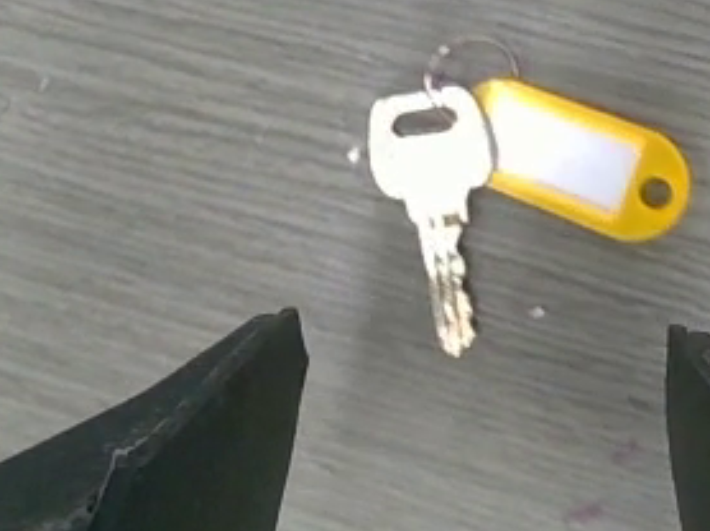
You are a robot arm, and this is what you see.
Q1. Width of the yellow tag please. Tell me briefly.
A1. Roughly 21 mm.

Q2. how long the yellow tag in real life
Tell me briefly.
A2. 40 mm, roughly.

Q3. How far back from the lens is the small metal key? Tell me briefly.
A3. It's roughly 199 mm from the lens.

